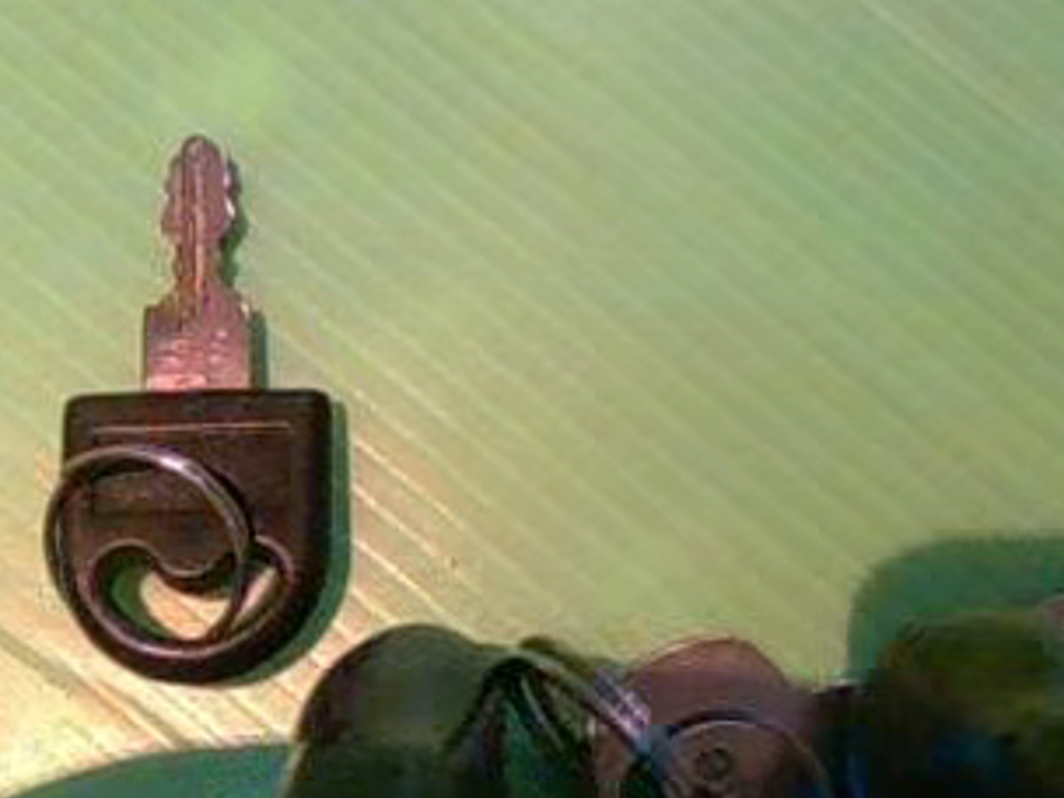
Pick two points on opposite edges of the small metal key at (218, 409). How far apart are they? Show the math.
Actual size ≈ 2.3 cm
Endpoints: (68, 409), (330, 409)
Size in the image = 330 - 68 = 262 px
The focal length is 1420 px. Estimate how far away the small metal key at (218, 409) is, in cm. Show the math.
Depth = focal length × actual size / size in the image = 1420 × 2.3 / 262 = 12.5 cm
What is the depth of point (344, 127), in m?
0.133
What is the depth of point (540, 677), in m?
0.101
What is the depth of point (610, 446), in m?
0.126
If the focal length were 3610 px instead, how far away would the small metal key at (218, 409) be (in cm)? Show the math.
Depth = focal length × actual size / size in the image = 3610 × 2.3 / 262 = 31.7 cm
